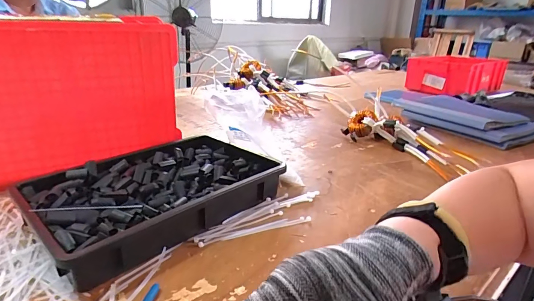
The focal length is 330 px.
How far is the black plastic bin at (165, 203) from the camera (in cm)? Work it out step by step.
Opposite edges: (58, 274), (282, 163)
Actual size: about 41.9 cm
Size in pixels = sqrt((282 - 58)^2 + (274 - 163)^2) = 250 px
Distance = focal length * actual size / size in pixels = 330 * 41.9 / 250 = 55.3 cm
